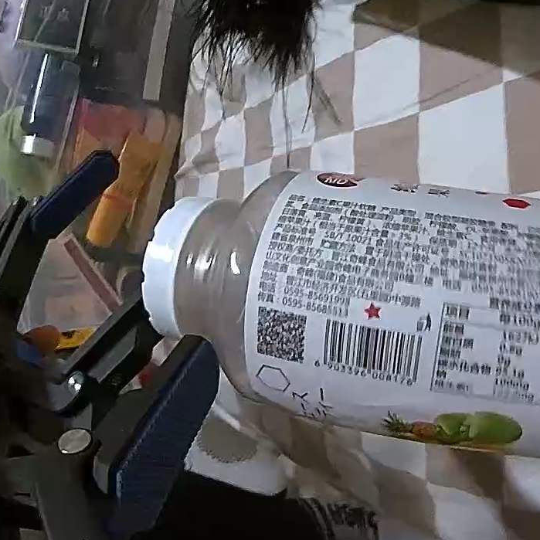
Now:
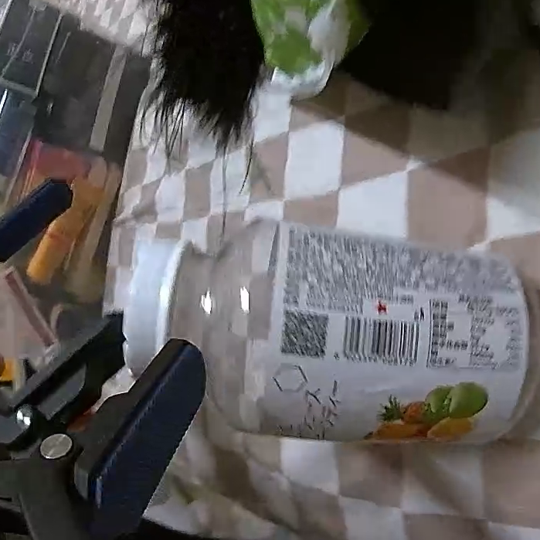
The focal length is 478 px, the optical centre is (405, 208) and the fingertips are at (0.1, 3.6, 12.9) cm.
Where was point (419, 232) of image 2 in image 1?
[521, 161]
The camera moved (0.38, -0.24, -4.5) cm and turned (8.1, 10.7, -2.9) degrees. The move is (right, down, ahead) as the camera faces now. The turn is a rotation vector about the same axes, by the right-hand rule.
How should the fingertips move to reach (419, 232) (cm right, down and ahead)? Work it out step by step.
Same point in image 1: (521, 161)
Lens distortion: too large to triangulate
Depth: about 19.9 cm
Right of the camera = (x - centre x) * depth / focal length = (419 - 405) * 19.9 / 478 = 0.6 cm
Down from the camera = (y - centre y) * depth / focal length = (232 - 208) * 19.9 / 478 = 1.0 cm
Offset = (right, down, depth) - fingertips = (0.6, 1.0, 19.9) - (0.1, 3.6, 12.9) = (0.5, -2.6, 7.0) cm
Would closing now pinch that exact spot? no
